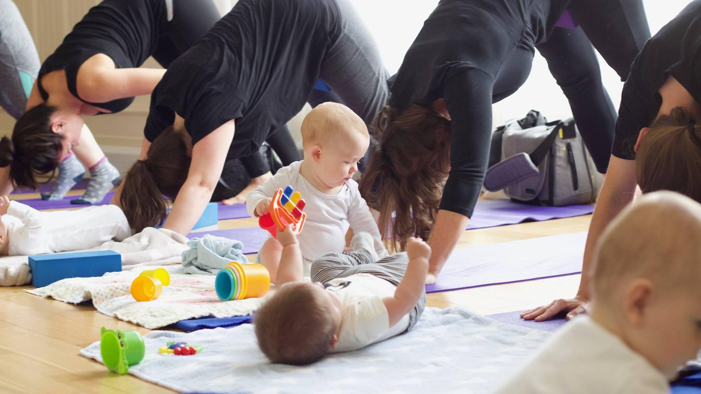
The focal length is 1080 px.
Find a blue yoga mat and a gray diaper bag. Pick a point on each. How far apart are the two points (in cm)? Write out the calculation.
Blue yoga mat: at (212, 322), depth ≈ 224.9 cm
Gray diaper bag: at (540, 162), depth ≈ 408.0 cm
Difference across the image ≈ 108.2 cm
Depth difference = 408.0 - 224.9 = 183.1 cm
Total distance = sqrt(difference across the image^2 + depth difference^2) = sqrt(108.2^2 + 183.1^2) = 212.7 cm
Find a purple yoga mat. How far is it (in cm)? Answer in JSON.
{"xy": [512, 261], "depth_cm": 285.0}
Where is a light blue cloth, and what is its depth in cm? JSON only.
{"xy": [211, 254], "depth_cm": 272.1}
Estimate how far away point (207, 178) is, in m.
2.923
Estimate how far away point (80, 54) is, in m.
3.325
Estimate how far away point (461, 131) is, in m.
2.486
